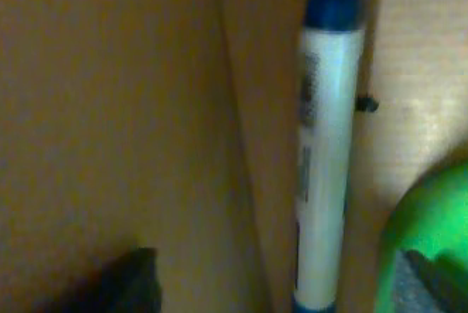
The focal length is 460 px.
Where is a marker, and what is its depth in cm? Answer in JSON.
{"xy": [331, 31], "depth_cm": 10.8}
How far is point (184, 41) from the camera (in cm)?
10.7
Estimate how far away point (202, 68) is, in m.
0.12
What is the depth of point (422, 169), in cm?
13.6
